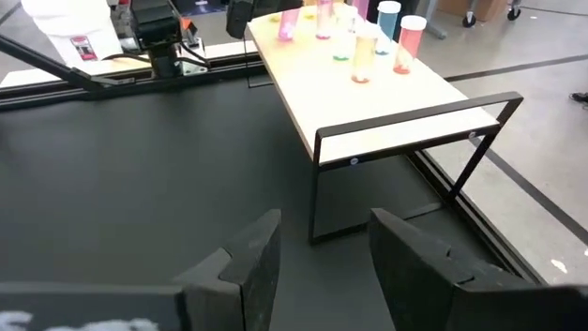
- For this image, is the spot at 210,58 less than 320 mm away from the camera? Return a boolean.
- False
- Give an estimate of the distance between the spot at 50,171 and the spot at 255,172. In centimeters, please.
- Roughly 32.0 cm
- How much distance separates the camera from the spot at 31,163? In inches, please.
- Roughly 18.9 in
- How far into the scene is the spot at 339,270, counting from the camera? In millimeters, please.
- Roughly 351 mm
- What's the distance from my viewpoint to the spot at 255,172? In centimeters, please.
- Roughly 46.5 cm
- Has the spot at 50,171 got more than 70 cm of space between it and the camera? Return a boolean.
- False
